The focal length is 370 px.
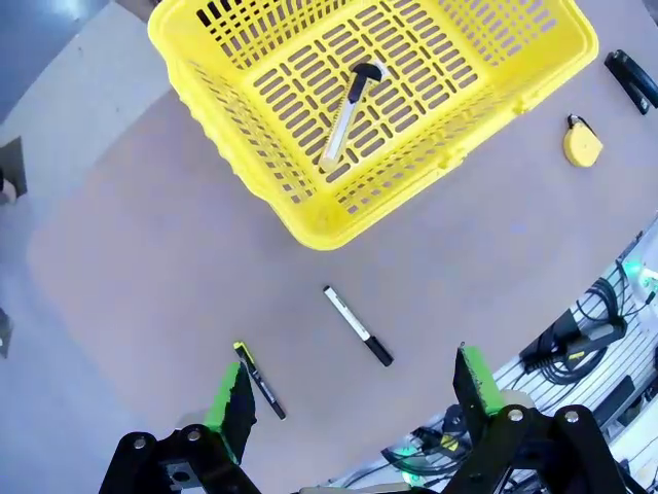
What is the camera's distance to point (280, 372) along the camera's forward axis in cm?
49.1

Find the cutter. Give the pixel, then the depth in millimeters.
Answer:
[350,108], 424 millimeters

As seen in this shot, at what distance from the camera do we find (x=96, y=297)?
0.475 metres

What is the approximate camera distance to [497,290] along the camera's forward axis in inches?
18.83

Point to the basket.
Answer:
[452,154]

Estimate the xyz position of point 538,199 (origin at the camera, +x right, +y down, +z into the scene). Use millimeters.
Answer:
(294, -71, 460)

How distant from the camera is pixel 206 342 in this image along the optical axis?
1.587 feet

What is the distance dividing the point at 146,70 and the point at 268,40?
47.25 inches

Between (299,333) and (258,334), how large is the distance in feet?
0.181

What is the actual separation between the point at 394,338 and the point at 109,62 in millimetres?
1566

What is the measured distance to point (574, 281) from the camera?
1.570 ft

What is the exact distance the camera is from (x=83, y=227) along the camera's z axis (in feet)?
1.508

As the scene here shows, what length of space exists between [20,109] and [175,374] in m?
1.713

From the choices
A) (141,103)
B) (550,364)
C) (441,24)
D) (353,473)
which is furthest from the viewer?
(141,103)

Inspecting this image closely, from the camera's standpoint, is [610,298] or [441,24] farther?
[610,298]

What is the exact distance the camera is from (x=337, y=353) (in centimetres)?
48.7

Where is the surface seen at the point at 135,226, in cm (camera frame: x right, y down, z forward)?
(-26.1, -3.2, 46.0)

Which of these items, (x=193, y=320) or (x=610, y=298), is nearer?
(x=193, y=320)

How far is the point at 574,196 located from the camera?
1.508 feet
